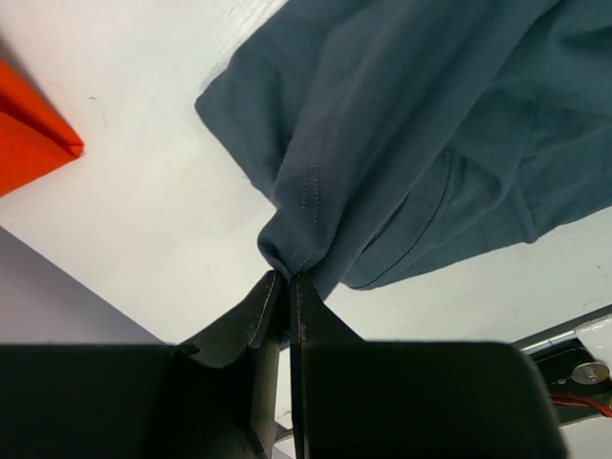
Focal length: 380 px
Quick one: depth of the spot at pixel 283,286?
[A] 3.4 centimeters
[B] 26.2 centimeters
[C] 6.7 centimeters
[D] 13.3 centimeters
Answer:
D
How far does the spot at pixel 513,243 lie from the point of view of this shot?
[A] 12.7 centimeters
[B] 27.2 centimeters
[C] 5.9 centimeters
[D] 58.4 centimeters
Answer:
B
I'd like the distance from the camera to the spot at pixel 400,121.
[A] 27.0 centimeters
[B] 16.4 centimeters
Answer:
B
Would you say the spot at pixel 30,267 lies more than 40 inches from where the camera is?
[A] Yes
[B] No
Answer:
B
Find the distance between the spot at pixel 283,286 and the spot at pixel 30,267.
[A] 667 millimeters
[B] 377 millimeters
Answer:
B
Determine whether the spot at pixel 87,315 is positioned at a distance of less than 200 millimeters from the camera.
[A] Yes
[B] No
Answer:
B
